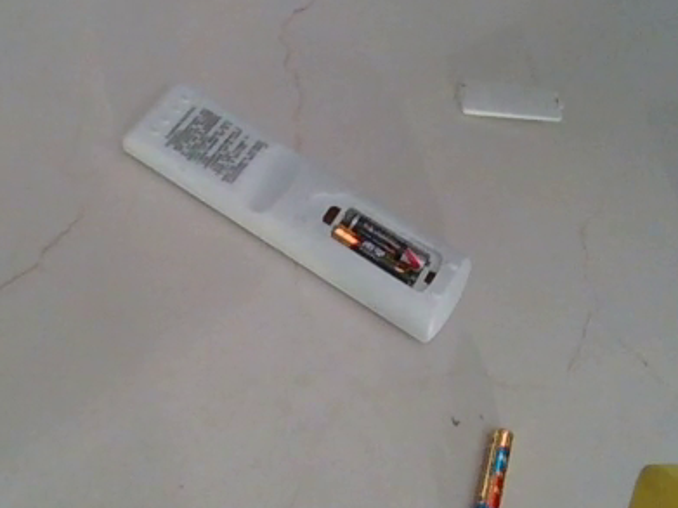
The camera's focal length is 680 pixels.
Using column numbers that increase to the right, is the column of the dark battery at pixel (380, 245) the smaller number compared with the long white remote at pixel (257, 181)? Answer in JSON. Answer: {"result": "no"}
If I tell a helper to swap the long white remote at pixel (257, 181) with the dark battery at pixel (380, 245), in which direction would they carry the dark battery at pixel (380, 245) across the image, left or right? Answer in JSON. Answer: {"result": "left"}
